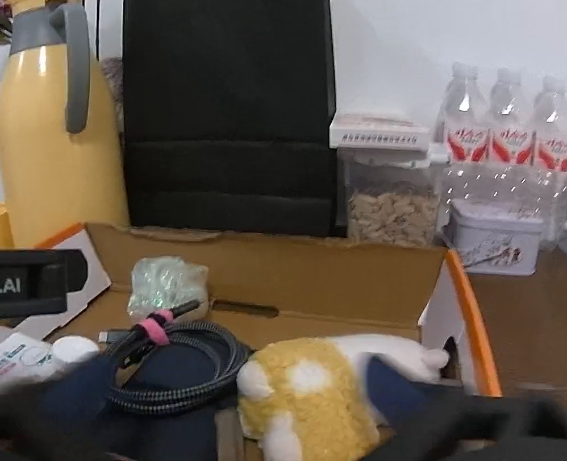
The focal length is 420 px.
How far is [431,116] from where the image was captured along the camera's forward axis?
0.521 meters

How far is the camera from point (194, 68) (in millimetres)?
456

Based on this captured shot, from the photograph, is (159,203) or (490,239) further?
(159,203)

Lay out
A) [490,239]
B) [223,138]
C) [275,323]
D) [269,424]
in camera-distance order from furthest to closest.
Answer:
[223,138] → [490,239] → [275,323] → [269,424]

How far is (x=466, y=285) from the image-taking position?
0.799 ft

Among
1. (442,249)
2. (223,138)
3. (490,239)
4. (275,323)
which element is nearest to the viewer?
(442,249)

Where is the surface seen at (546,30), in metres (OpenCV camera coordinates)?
(0.361, -0.271, 0.442)

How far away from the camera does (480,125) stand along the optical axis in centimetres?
47.3

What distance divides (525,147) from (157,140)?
0.454 meters

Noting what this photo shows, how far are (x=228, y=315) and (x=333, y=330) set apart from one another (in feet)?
0.289

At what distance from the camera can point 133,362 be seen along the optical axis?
245 millimetres

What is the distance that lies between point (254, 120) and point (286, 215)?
112 mm

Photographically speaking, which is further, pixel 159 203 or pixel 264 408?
pixel 159 203

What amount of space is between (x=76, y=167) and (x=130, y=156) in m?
0.129

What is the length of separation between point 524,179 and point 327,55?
284 millimetres

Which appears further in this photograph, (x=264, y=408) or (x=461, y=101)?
(x=461, y=101)

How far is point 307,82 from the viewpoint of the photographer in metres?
0.424

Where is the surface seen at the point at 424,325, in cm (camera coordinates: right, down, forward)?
(11.2, 7.3, 31.4)

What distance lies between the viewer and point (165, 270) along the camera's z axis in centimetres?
30.7

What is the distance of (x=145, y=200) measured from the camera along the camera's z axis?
1.684 feet

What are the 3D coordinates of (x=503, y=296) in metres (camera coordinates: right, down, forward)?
(0.222, 0.062, 0.379)

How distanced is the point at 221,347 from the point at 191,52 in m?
0.352

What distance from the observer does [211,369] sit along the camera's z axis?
0.757 ft
